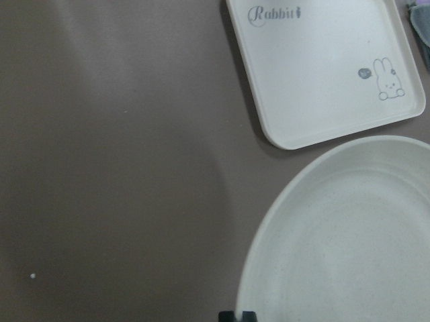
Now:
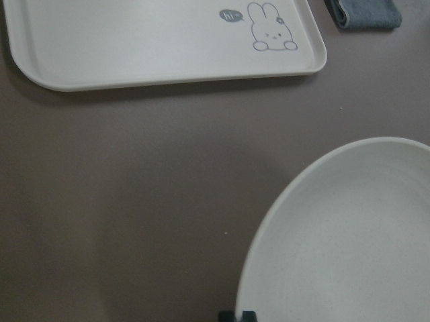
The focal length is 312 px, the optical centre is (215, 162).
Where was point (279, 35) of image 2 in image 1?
[393, 84]
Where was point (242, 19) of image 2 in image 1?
[371, 75]
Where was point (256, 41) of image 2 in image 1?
[380, 92]
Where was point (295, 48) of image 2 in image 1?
[403, 94]
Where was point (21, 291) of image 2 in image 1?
hidden
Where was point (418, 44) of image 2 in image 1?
out of view
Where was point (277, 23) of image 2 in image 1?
[391, 75]
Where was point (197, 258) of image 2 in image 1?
hidden
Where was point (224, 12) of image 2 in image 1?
[360, 71]
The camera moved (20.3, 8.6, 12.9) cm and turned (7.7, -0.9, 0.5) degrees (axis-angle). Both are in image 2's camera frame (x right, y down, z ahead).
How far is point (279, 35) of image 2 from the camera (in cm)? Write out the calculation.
Match in image 1: (393, 84)
Lens distortion: small
With the camera's turn undone = (393, 84) rotated by (-7.7, 0.9, -0.5) degrees = (395, 125)
Parallax in x = 395 - 279 = 116 px
Pixels from centre = 395 - 215 = 180 px
Depth = (focal length * move right - pixels from centre * move ahead) / parallax = (312 * 20.3 - 180 * 12.9) / 116 = (6333.6 - 2322) / 116 = 4011.6 / 116 = 34.6 cm
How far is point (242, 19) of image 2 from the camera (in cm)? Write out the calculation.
Match in image 1: (371, 75)
Lens distortion: small
With the camera's turn undone = (371, 75) rotated by (-7.7, 0.9, -0.5) degrees = (372, 117)
Parallax in x = 372 - 242 = 130 px
Pixels from centre = 372 - 215 = 157 px
Depth = (focal length * move right - pixels from centre * move ahead) / parallax = (312 * 20.3 - 157 * 12.9) / 130 = (6333.6 - 2025.3) / 130 = 4308.3 / 130 = 33.1 cm
